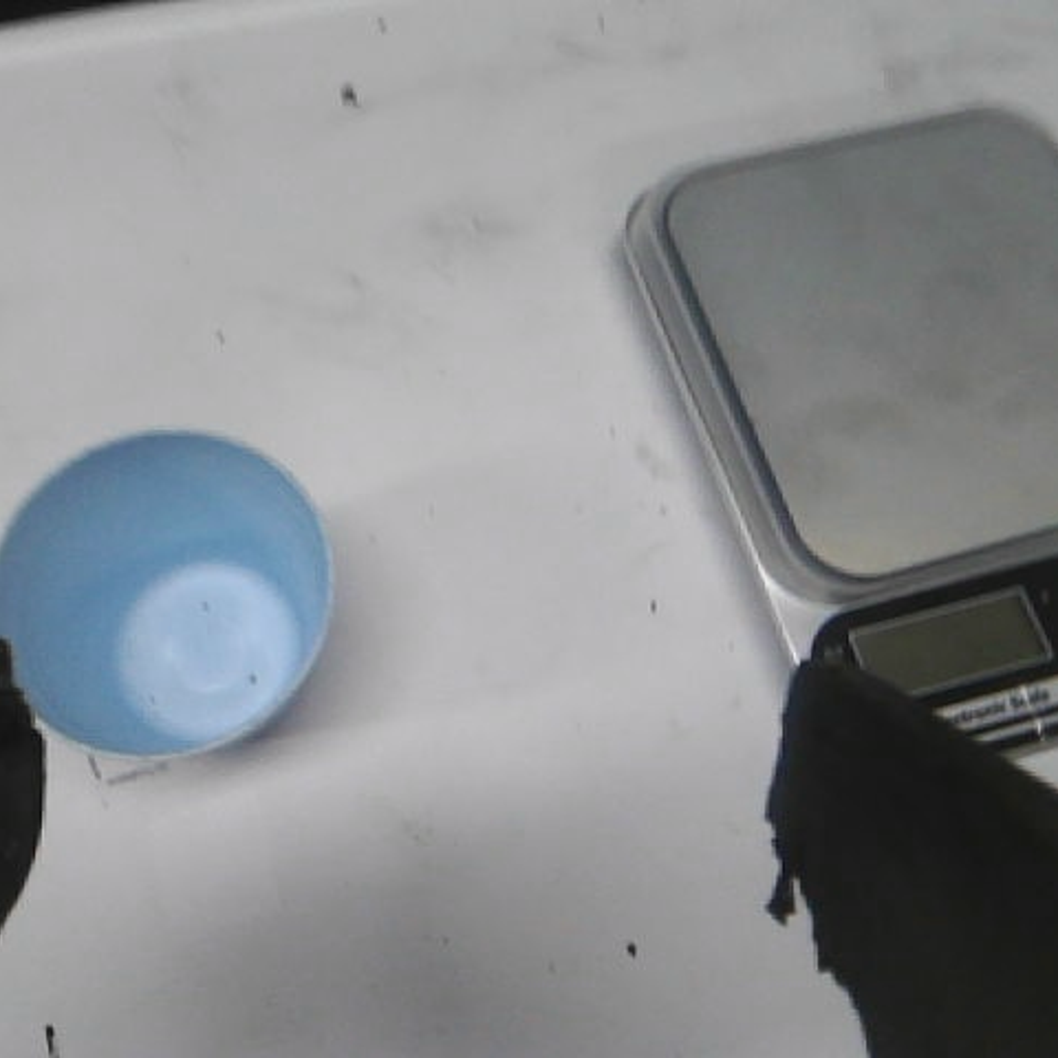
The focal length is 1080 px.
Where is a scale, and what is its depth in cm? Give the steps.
Pixel: (887, 307)
Endpoints: (830, 139), (1057, 737)
Size in pixels = √((1057 − 830)² + (737 − 139)²) = 640 px
Actual size ≈ 18.9 cm
Distance = focal length × actual size ÷ size in pixels = 1080 × 18.9 ÷ 640 = 31.9 cm
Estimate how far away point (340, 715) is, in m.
0.311
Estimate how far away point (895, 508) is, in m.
0.302
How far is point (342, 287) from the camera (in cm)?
35.8
